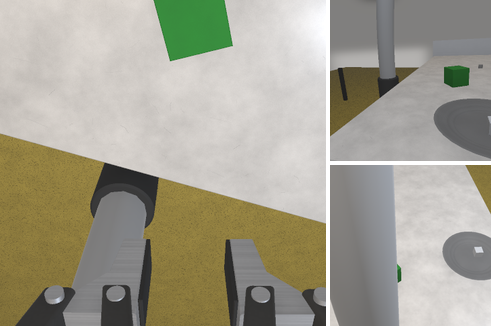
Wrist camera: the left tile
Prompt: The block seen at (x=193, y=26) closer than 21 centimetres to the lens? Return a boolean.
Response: false

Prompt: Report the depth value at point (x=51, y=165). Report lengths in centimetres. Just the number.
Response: 144.4

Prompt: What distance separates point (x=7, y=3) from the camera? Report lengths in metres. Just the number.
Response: 0.436

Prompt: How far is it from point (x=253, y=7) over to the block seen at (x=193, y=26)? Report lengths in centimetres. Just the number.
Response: 9.1

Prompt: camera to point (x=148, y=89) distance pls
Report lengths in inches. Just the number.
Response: 18.8

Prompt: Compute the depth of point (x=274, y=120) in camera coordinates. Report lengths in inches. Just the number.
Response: 19.2

